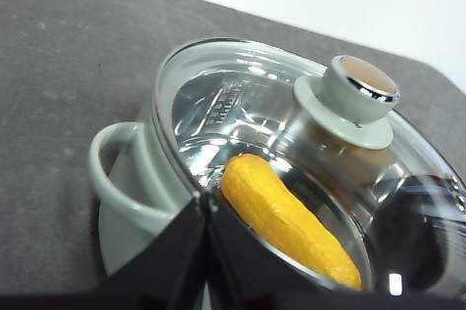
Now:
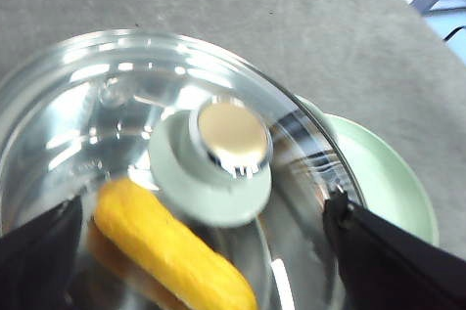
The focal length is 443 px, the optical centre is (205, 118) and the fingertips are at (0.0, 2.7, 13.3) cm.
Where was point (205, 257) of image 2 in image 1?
[315, 225]
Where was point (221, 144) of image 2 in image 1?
[358, 78]
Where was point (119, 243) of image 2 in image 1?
[240, 199]
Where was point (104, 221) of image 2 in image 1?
[232, 178]
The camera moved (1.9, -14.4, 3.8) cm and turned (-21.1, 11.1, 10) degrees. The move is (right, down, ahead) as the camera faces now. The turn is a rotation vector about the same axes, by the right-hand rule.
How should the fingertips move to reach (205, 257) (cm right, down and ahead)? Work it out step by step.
Same point in image 1: (315, 225)
Lens distortion: small
Without the rotation = (315, 225) rotated by (21.1, -11.1, -10) degrees = (228, 47)
Disparity in y = 47 − 257 = -210 px
Pixels from centre = 47 − 118 = -71 px
Depth = (focal length × move down − pixels from centre × move ahead) ÷ disparity = (443 × (-14.4) − (-71) × 3.8) ÷ (-210) = (-6379.2 − (-269.8)) ÷ (-210) = -6109.4 ÷ (-210) = 29.1 cm
Right of the camera = (x − centre x) × depth ÷ focal length = (205 − 205) × 29.1 ÷ 443 = 0.0 cm
Down from the camera = (y − centre y) × depth ÷ focal length = (257 − 118) × 29.1 ÷ 443 = 9.1 cm
From the fingertips = (right, down, depth) − fingertips = (0.0, 9.1, 29.1) − (0.0, 2.7, 13.3) = (0.0, 6.4, 15.8) cm
If I closed now, would that point be between the fingertips? no
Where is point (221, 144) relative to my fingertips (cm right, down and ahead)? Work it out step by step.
Same point in image 1: (358, 78)
Lens distortion: small
Without the rotation = (358, 78) rotated by (21.1, -11.1, -10) degrees = (254, -115)
Disparity in y = -115 − 144 = -259 px
Pixels from centre = -115 − 118 = -233 px
Depth = (focal length × move down − pixels from centre × move ahead) ÷ disparity = (443 × (-14.4) − (-233) × 3.8) ÷ (-259) = (-6379.2 − (-885.4)) ÷ (-259) = -5493.8 ÷ (-259) = 21.2 cm
Right of the camera = (x − centre x) × depth ÷ focal length = (221 − 205) × 21.2 ÷ 443 = 0.8 cm
Down from the camera = (y − centre y) × depth ÷ focal length = (144 − 118) × 21.2 ÷ 443 = 1.2 cm
From the fingertips = (right, down, depth) − fingertips = (0.8, 1.2, 21.2) − (0.0, 2.7, 13.3) = (0.8, -1.5, 7.9) cm
If I closed now, would that point be between the fingertips? no
